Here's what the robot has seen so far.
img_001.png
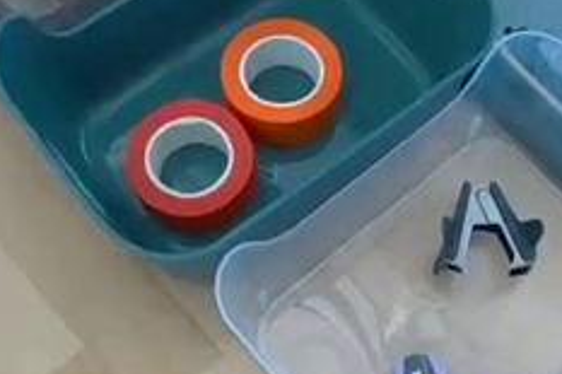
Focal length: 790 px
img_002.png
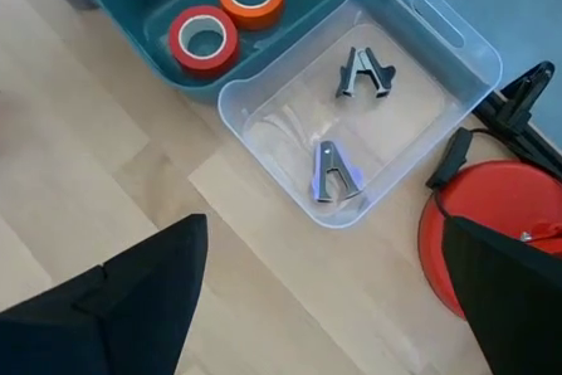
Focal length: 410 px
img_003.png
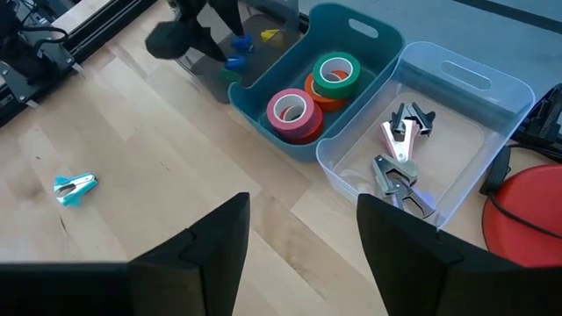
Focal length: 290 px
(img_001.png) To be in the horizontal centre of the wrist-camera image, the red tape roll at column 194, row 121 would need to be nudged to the right.
